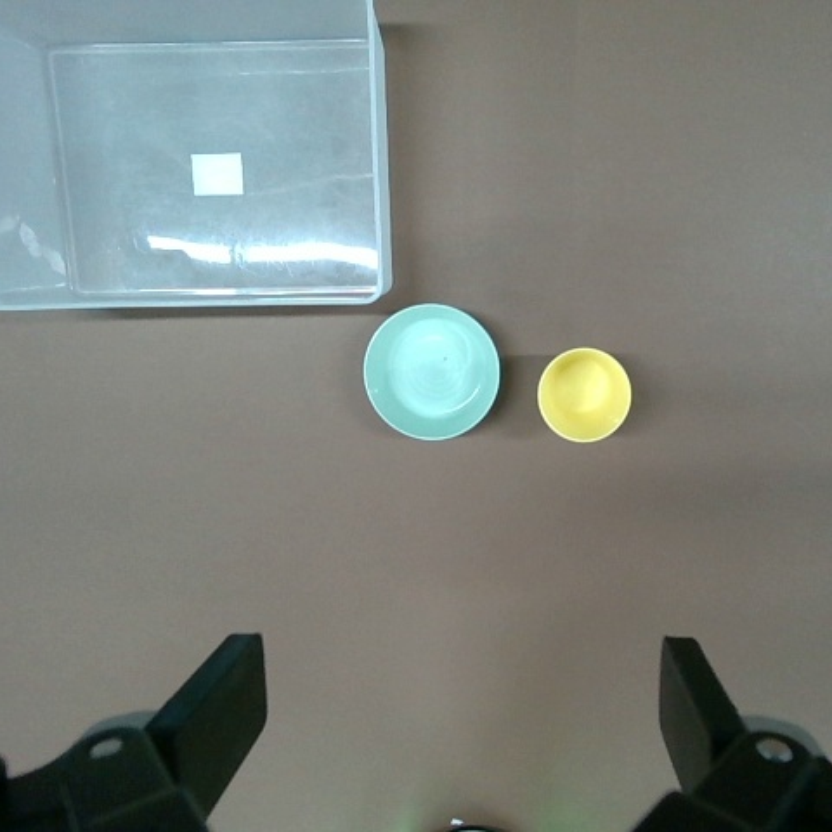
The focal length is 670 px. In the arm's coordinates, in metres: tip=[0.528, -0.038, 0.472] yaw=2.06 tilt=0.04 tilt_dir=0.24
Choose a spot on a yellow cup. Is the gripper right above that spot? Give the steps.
Yellow cup: pixel (585, 394)
Where the gripper would land: (499, 423)
Error right in the image ≈ 0.076 m
Error up in the image ≈ 0.030 m
Image right, in the arm's axes = (cos(yaw), sin(yaw)) = (cos(2.06), sin(2.06)) = (-0.470, 0.883)
Image up, in the arm's axes = (-sin(yaw), cos(yaw)) = (-0.883, -0.470)
Move = error right · image right + error up · image up = 0.076 · (-0.470, 0.883) + 0.030 · (-0.883, -0.470) = (-0.062, 0.053) m
Target = tip + move = (0.528, -0.038) + (-0.062, 0.053) = (0.466, 0.015) m
Distance to move = √((-0.062)² + 0.053²) = 0.082 m
Lined up (within 0.02 m)? 0.082 ≥ 0.02, so no
